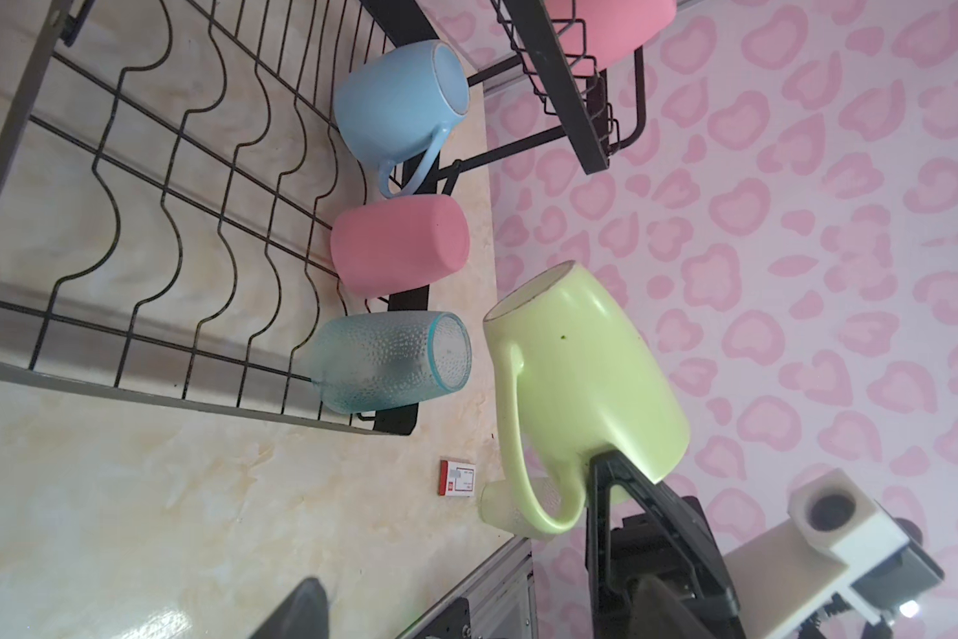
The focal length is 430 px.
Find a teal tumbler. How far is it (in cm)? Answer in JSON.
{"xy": [389, 360], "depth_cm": 32.1}
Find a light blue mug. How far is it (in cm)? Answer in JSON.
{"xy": [403, 105], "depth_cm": 36.9}
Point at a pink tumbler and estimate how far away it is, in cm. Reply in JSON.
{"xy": [398, 244], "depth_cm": 35.3}
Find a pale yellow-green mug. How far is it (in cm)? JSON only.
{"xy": [584, 382], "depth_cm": 20.7}
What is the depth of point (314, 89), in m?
0.386
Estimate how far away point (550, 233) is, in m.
0.739
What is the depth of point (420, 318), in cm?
32.7
